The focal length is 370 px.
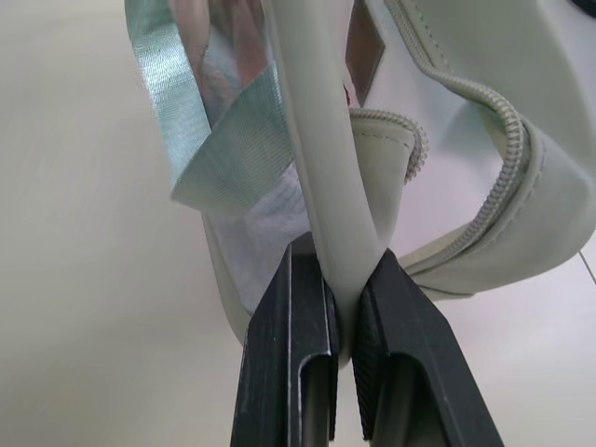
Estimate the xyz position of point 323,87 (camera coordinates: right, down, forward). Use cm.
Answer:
(0.5, -2.4, 6.3)

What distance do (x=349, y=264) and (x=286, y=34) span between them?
0.137 feet

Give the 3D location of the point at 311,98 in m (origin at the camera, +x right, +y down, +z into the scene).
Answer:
(0.003, -0.022, 0.064)

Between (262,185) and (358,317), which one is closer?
(358,317)

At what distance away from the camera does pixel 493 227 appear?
8.6cm

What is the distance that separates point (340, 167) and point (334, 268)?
0.72 inches

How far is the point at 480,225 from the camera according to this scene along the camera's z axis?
0.09 m

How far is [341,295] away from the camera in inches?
2.68

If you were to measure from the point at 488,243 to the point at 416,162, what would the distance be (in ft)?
0.09

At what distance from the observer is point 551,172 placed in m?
0.08

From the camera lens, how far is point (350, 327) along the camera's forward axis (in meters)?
0.07

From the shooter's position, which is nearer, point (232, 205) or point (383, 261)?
point (383, 261)

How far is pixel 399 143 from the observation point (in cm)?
8.3

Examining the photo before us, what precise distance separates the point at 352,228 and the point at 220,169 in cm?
4.6

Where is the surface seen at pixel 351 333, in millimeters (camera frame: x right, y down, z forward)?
(11, 21, 70)

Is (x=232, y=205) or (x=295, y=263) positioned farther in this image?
(x=232, y=205)

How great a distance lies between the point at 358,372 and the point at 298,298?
0.77 inches

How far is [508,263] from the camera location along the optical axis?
0.314 feet

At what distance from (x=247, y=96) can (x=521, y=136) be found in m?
0.06

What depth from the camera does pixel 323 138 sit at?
0.211 feet

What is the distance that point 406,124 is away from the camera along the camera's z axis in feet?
0.27
